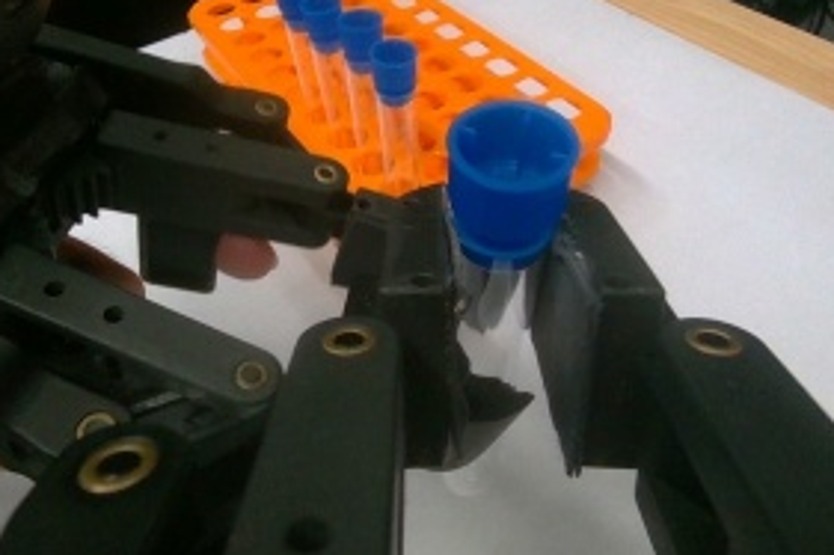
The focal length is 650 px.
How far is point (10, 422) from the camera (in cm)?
9.3
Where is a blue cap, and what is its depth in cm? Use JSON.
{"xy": [511, 138], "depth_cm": 7.3}
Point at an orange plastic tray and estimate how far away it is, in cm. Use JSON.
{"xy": [470, 69], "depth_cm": 32.4}
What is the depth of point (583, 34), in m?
0.427
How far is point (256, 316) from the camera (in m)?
0.285
